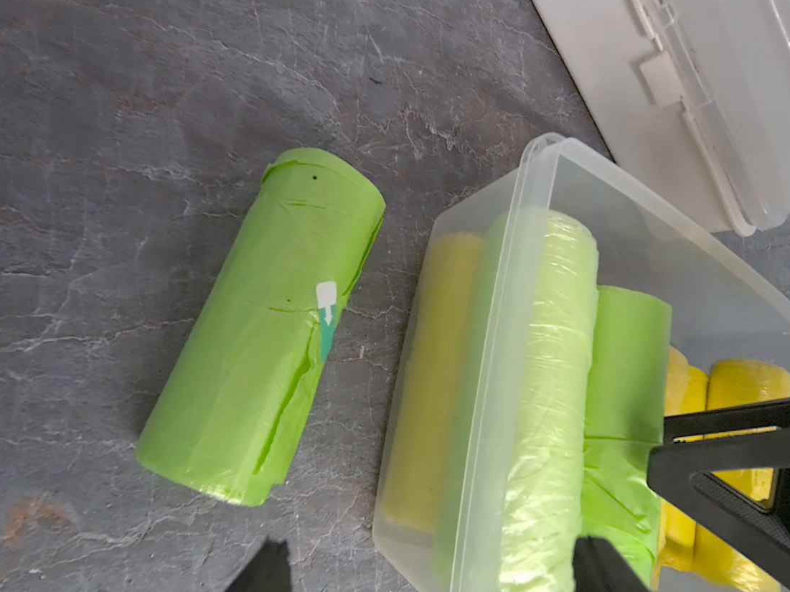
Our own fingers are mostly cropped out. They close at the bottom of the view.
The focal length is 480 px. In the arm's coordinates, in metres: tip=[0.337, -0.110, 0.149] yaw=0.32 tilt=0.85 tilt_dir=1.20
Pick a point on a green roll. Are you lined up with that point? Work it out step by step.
Green roll: pixel (227, 424)
Spot straight below the gripper: (273, 487)
Gap right in the picture ≈ -0.017 m
Gap up in the picture ≈ 0.021 m
Picture right, in the arm's axes = (cos(yaw), sin(yaw)) = (cos(0.32), sin(0.32)) = (0.949, 0.315)
Picture up, in the arm's axes = (-sin(yaw), cos(yaw)) = (-0.315, 0.949)
Move = gap right × picture right + gap up × picture up = -0.017 × (0.949, 0.315) + 0.021 × (-0.315, 0.949) = (-0.023, 0.015) m
Target = tip + move = (0.337, -0.110) + (-0.023, 0.015) = (0.314, -0.095) m
Length of the move = √((-0.023)² + 0.015²) = 0.027 m
Lined up (within 0.02 m)? 0.027 ≥ 0.02, so no
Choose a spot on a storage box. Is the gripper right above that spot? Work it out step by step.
Storage box: pixel (437, 519)
Spot straight below the gripper: (273, 487)
Gap right in the picture ≈ 0.056 m
Gap up in the picture ≈ -0.014 m
Picture right, in the arm's axes = (cos(yaw), sin(yaw)) = (cos(0.32), sin(0.32)) = (0.949, 0.315)
Picture up, in the arm's axes = (-sin(yaw), cos(yaw)) = (-0.315, 0.949)
Move = gap right × picture right + gap up × picture up = 0.056 × (0.949, 0.315) + (-0.014) × (-0.315, 0.949) = (0.058, 0.004) m
Target = tip + move = (0.337, -0.110) + (0.058, 0.004) = (0.395, -0.106) m
Length of the move = √(0.058² + 0.004²) = 0.058 m
Lined up (within 0.02 m)? 0.058 ≥ 0.02, so no
